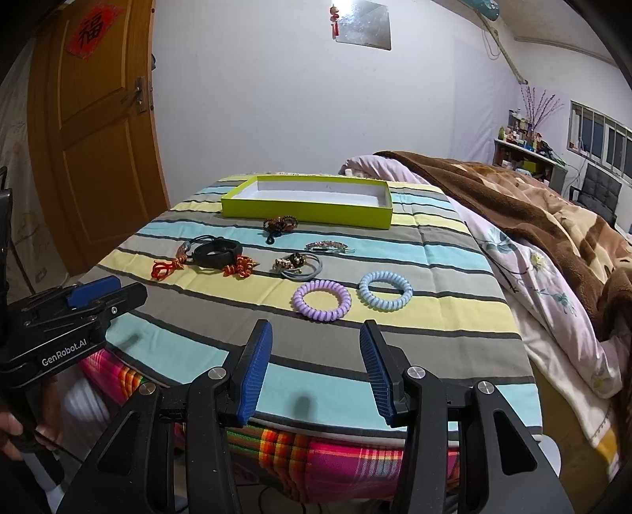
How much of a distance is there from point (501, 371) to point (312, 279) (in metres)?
0.21

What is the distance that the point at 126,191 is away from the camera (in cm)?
91.3

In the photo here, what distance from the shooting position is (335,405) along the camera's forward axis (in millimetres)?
142

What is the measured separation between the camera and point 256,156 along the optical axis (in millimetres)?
1318

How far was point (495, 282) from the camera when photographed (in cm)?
23.8

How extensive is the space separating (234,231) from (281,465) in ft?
1.03

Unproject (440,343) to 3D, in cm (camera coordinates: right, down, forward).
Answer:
(10.8, 6.6, 17.9)

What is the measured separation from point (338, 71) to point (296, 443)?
163.2 centimetres

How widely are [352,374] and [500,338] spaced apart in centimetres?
14.8

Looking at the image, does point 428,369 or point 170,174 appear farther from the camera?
point 170,174

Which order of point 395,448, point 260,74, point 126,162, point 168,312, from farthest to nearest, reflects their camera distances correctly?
point 260,74 > point 126,162 > point 168,312 > point 395,448

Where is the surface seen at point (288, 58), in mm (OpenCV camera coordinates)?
(-146, -1187, 1012)

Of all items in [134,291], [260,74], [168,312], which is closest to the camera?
[134,291]

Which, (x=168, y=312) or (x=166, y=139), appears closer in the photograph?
(x=168, y=312)

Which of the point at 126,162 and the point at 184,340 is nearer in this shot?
the point at 184,340

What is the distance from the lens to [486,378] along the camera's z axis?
143 millimetres

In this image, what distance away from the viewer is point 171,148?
1.13m

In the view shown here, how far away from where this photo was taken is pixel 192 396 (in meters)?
0.06

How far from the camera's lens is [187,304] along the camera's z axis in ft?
0.73

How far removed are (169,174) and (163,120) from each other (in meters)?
0.34

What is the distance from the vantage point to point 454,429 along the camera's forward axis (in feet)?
0.37

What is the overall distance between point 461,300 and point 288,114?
1393 millimetres

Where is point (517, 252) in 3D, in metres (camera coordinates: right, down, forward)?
(0.410, -0.028, 0.362)
